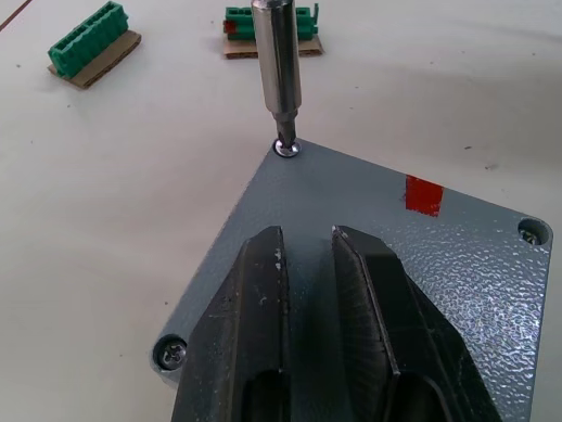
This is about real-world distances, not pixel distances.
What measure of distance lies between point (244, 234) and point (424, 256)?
0.043m

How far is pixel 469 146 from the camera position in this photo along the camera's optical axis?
0.619ft

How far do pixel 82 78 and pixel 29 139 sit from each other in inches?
1.55

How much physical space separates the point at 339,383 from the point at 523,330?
42mm

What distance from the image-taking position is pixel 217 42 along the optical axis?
23.1cm

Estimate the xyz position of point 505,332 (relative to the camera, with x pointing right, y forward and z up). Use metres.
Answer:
(0.048, 0.092, -0.026)

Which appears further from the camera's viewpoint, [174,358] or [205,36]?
[205,36]

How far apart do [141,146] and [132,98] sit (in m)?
0.032

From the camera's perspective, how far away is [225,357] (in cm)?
6.3

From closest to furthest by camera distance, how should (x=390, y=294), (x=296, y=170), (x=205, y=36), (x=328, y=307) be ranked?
(x=390, y=294)
(x=328, y=307)
(x=296, y=170)
(x=205, y=36)

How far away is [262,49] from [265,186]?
1.36 inches

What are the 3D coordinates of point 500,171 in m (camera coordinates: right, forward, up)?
(0.092, 0.181, 0.016)

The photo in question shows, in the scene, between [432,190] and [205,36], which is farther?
[205,36]

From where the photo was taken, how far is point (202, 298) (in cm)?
9.4

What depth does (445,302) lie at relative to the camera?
0.314 ft

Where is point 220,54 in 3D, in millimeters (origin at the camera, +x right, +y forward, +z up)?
(-32, 226, 83)

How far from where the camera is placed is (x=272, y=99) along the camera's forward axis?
0.104m

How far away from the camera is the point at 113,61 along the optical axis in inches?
8.45

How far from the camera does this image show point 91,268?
0.159 m

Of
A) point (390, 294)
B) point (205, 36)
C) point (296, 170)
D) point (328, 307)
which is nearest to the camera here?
point (390, 294)

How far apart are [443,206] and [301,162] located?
3.8 cm

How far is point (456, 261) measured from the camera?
0.330ft

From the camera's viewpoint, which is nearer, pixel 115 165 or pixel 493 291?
pixel 493 291
